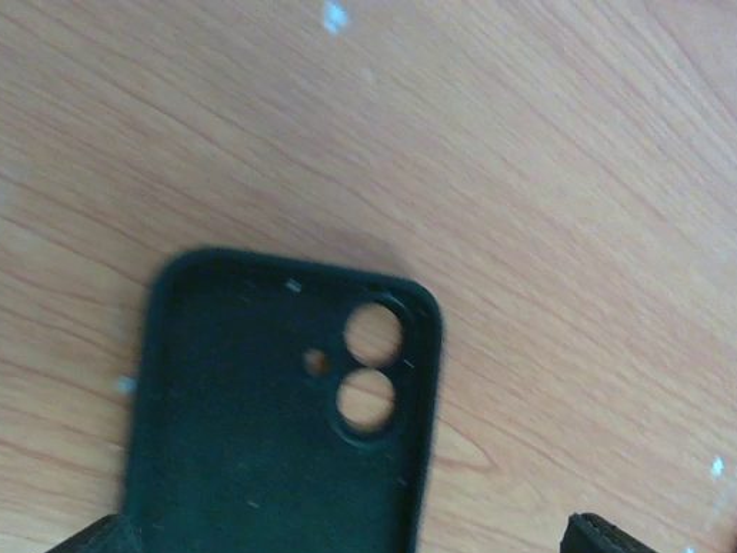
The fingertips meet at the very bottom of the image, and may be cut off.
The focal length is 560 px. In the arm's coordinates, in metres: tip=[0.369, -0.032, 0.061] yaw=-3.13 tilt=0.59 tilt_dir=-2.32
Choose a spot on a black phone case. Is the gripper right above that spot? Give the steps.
Black phone case: at (276, 513)
Where the gripper would land: (267, 480)
Gap right in the picture ≈ 0.003 m
Gap up in the picture ≈ -0.009 m
Picture right, in the arm's axes = (cos(yaw), sin(yaw)) = (cos(-3.13), sin(-3.13)) = (-1.000, -0.012)
Picture up, in the arm's axes = (-sin(yaw), cos(yaw)) = (0.012, -1.000)
Move = gap right × picture right + gap up × picture up = 0.003 × (-1.000, -0.012) + (-0.009) × (0.012, -1.000) = (-0.003, 0.009) m
Goal = tip + move = (0.369, -0.032) + (-0.003, 0.009) = (0.366, -0.023) m
Length of the move = √((-0.003)² + 0.009²) = 0.009 m
Lined up (within 0.02 m)? 0.009 < 0.02, so yes
